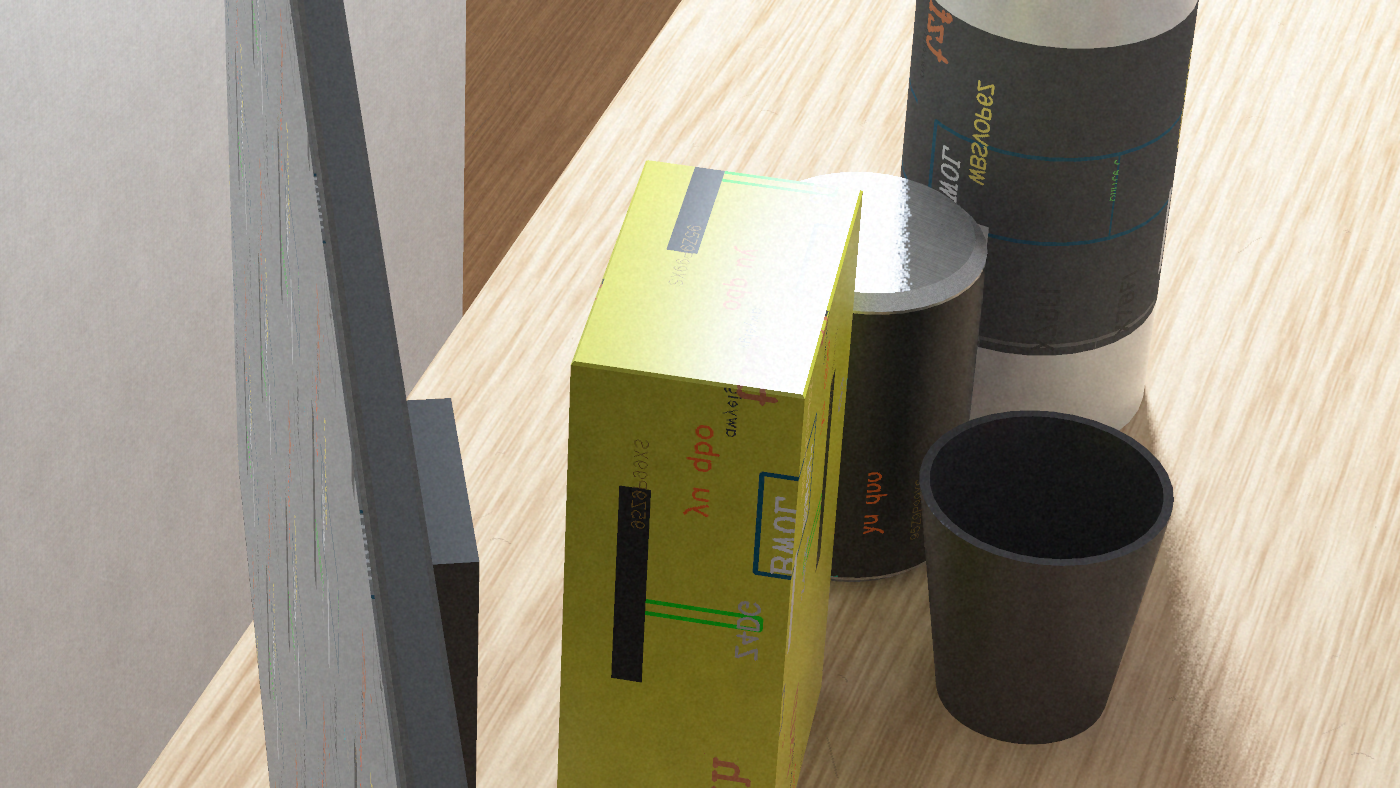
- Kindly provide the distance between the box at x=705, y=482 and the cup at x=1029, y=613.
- about 14.8 centimetres
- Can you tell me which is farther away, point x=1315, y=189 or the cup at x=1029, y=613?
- point x=1315, y=189
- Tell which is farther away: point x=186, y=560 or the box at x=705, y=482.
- point x=186, y=560
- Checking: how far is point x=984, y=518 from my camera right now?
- about 117.1 centimetres
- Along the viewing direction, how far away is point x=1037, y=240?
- about 122.3 centimetres
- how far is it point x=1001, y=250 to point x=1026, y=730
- about 16.4 centimetres
